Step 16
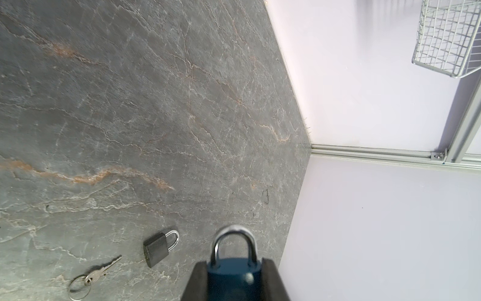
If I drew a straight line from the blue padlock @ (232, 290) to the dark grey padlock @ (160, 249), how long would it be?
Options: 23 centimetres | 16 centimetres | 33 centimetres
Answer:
23 centimetres
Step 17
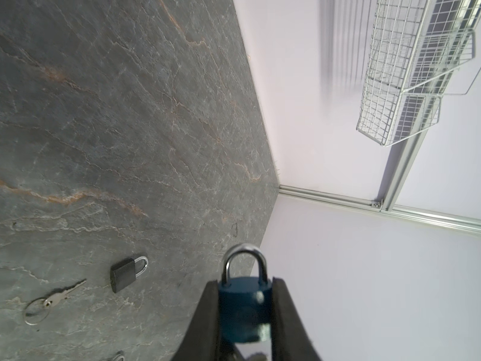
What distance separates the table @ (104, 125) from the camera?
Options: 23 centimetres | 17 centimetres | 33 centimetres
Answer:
23 centimetres
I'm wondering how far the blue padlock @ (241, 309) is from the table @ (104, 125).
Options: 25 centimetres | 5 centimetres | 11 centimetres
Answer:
25 centimetres
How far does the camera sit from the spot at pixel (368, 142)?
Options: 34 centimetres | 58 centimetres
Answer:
58 centimetres
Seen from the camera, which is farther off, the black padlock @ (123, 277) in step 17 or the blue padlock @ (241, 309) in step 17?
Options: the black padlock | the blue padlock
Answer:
the black padlock
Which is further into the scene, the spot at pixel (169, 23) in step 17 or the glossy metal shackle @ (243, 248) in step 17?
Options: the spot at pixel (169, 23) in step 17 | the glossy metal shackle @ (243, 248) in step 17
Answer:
the spot at pixel (169, 23) in step 17
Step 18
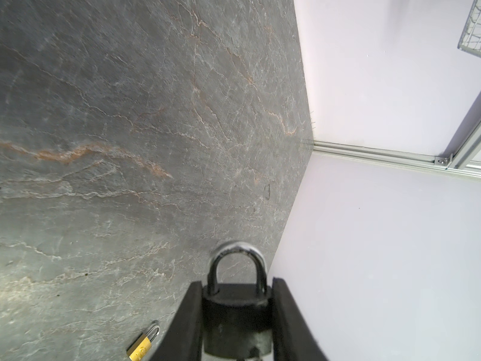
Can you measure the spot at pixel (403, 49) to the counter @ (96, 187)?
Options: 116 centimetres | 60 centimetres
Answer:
60 centimetres
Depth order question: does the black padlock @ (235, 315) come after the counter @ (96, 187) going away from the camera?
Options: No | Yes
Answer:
No
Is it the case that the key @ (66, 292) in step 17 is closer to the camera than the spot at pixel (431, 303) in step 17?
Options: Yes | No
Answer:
Yes
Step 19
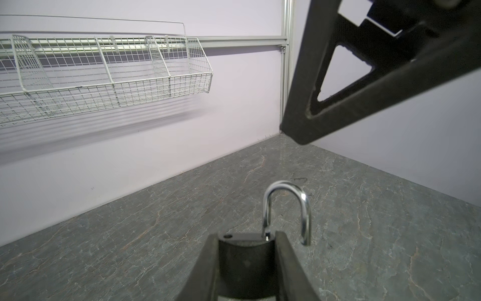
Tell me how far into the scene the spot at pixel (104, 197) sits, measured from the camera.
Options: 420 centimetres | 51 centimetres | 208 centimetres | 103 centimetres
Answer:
51 centimetres
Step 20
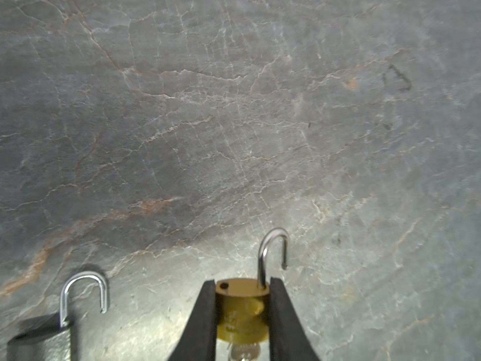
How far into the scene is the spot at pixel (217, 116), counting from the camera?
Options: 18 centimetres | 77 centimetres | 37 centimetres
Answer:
18 centimetres
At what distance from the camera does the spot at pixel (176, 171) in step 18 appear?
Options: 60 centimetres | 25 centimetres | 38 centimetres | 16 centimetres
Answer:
25 centimetres
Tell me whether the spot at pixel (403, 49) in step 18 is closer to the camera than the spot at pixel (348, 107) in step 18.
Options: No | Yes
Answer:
Yes
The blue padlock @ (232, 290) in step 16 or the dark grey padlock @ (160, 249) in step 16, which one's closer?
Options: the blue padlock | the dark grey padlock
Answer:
the blue padlock
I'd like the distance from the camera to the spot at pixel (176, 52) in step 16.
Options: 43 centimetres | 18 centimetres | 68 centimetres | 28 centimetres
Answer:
28 centimetres
